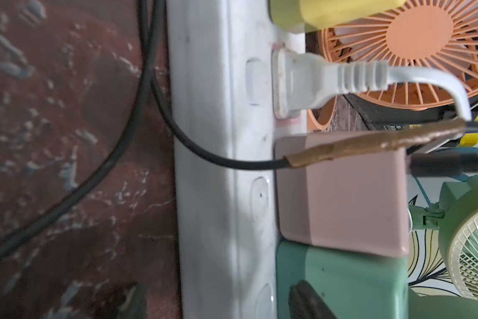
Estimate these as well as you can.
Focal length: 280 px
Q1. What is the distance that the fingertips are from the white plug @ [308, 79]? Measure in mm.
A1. 81 millimeters

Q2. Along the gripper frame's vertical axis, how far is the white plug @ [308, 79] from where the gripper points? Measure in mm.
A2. 56 millimeters up

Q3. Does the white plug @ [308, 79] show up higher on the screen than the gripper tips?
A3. yes

